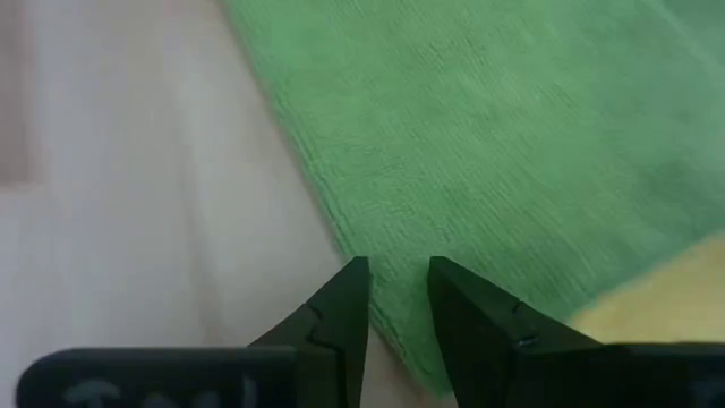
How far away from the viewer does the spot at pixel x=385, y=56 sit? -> The depth is 5.2in.
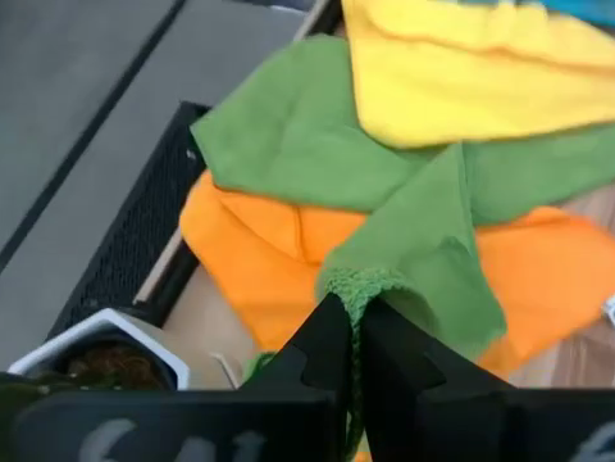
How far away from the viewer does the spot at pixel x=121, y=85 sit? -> The depth is 77.2in.
